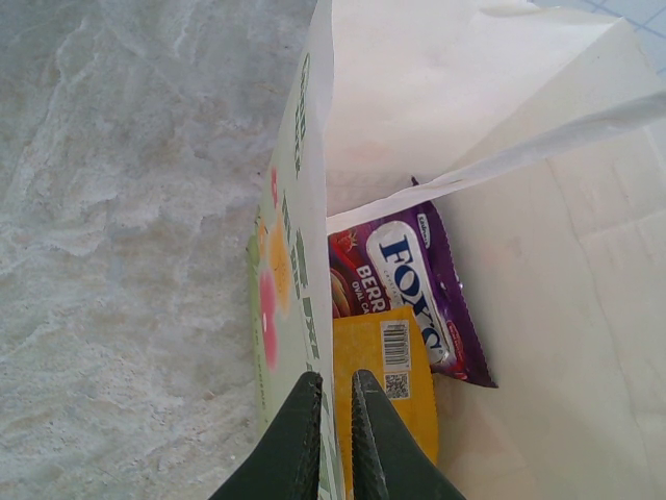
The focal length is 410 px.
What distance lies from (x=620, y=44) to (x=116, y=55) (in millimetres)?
384

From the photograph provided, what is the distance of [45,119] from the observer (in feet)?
1.080

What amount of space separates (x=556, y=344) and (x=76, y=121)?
38.2 cm

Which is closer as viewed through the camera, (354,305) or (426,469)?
(426,469)

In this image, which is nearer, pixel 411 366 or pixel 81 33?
pixel 411 366

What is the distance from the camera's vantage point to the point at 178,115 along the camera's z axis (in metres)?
0.367

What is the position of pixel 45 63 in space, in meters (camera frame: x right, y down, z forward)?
(-0.243, -0.160, 0.342)

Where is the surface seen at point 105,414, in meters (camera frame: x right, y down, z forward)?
(-0.161, 0.115, 0.287)

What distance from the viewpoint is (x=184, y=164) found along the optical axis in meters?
0.356

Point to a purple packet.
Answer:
[416,275]

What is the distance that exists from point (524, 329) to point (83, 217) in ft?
1.053

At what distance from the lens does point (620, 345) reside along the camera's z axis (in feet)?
0.521

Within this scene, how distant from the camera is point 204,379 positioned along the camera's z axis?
31.4 centimetres

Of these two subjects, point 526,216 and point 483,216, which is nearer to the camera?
point 526,216

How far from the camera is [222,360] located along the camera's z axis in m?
0.321

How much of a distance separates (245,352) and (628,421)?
0.831 feet

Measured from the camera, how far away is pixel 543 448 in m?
0.192

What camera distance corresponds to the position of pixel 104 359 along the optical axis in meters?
0.296
